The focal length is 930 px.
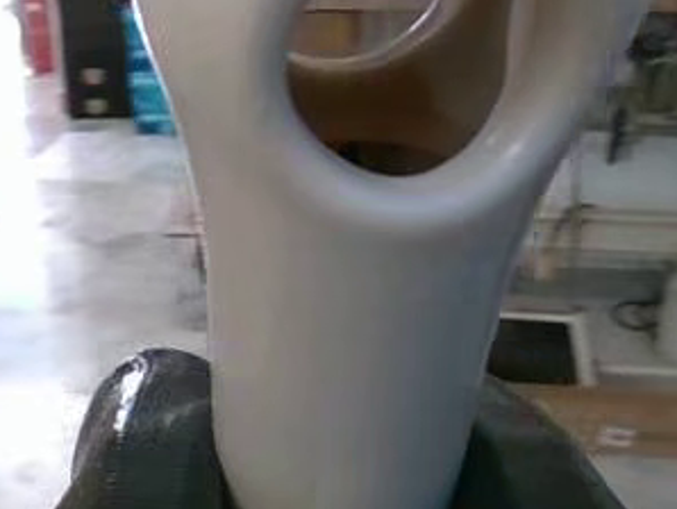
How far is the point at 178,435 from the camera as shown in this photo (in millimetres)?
74

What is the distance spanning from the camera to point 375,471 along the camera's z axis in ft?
0.23

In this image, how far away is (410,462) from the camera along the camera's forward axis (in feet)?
0.23

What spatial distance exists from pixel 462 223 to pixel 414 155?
0.042ft

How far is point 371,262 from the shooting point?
0.06m

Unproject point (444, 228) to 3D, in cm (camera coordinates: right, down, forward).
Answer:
(0.7, -0.2, 6.0)

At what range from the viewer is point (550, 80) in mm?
63

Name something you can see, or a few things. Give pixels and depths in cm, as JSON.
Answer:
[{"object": "pale broom handle", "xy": [391, 253], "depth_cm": 6.0}]

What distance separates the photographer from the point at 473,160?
6.3 cm

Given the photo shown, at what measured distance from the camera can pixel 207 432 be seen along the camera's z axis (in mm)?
75

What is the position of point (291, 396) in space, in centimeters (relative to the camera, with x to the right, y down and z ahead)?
(-0.3, 1.0, 6.6)

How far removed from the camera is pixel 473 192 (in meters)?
0.06
